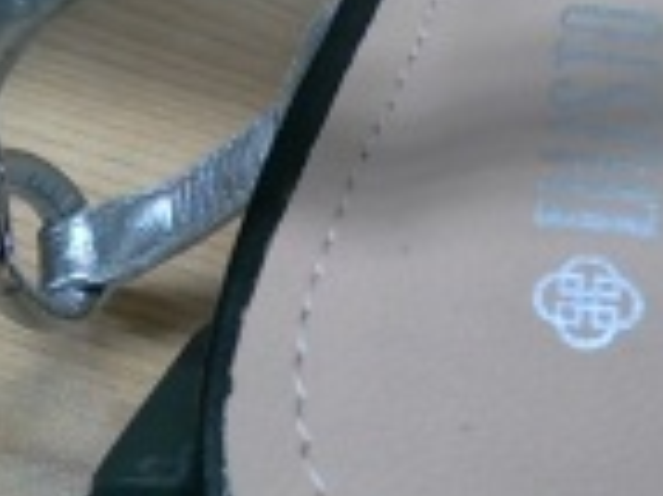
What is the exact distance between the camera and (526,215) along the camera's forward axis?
66mm

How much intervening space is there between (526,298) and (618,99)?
0.020m

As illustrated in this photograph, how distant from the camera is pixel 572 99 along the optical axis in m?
0.073

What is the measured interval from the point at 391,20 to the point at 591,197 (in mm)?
24

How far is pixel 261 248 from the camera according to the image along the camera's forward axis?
0.068 meters

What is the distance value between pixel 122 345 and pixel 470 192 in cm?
7.6

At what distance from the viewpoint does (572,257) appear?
64 millimetres

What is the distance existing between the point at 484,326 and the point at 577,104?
21mm

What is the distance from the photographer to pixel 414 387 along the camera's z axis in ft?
0.196

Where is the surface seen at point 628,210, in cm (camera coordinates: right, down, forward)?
(2.0, -0.3, 6.6)

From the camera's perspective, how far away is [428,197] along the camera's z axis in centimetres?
6.8

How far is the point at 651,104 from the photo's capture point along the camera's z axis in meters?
0.072

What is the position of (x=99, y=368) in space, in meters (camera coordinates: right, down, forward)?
(-0.029, 0.015, 0.132)

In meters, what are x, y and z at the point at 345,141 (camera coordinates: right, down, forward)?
(0.001, -0.007, 0.073)

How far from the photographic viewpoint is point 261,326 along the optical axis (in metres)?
0.064

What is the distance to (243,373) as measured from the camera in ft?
0.203
